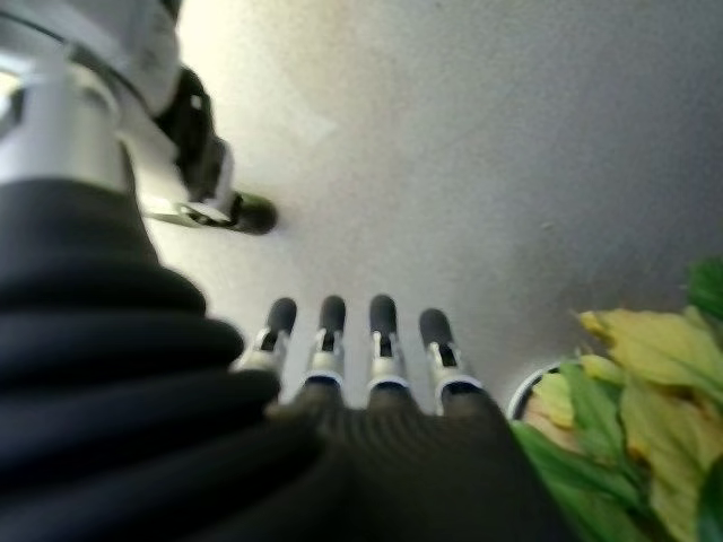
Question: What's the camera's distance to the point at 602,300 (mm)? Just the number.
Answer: 503

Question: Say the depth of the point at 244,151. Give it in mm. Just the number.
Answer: 401

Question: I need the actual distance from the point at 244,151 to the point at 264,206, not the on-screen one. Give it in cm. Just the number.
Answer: 6.8

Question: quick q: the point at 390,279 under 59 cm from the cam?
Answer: yes

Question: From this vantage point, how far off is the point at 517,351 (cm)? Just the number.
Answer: 49.4

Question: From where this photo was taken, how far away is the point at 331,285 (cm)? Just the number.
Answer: 44.1

